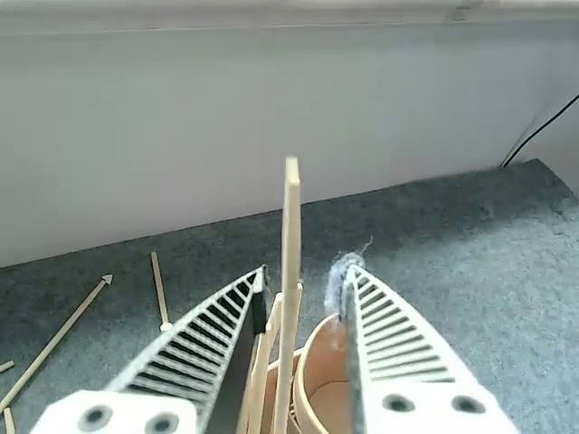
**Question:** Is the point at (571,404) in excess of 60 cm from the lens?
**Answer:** No.

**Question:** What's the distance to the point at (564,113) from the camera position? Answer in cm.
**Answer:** 58.9 cm from the camera.

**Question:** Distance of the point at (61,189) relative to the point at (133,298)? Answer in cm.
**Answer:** Just about 12.4 cm.

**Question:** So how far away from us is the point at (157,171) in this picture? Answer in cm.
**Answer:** The camera is 39.3 cm from the point at (157,171).

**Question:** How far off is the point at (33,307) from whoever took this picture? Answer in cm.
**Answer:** Maybe 39.0 cm.

